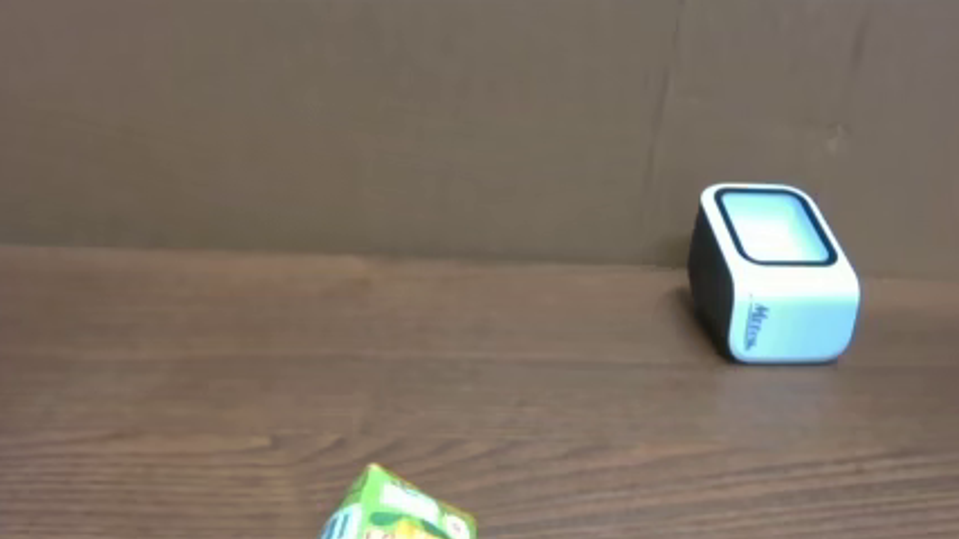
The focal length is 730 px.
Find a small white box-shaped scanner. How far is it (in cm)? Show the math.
Position in the image: (769, 266)
Edges: (690, 273), (854, 273)
Apparent size = 854 − 690 = 164 px
True size ≈ 10.9 cm
Depth = focal length × true size / apparent size = 730 × 10.9 / 164 = 48.5 cm
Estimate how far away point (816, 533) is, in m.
0.358
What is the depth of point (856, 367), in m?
0.504
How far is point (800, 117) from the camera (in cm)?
58.1
